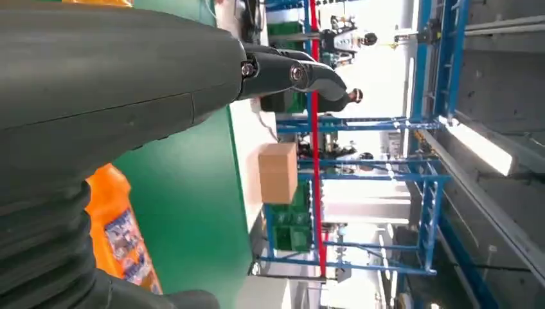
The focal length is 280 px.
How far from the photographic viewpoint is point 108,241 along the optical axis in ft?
1.00

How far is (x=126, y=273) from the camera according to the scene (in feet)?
1.06

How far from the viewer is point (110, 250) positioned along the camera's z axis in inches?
12.03

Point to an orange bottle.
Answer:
[123,239]
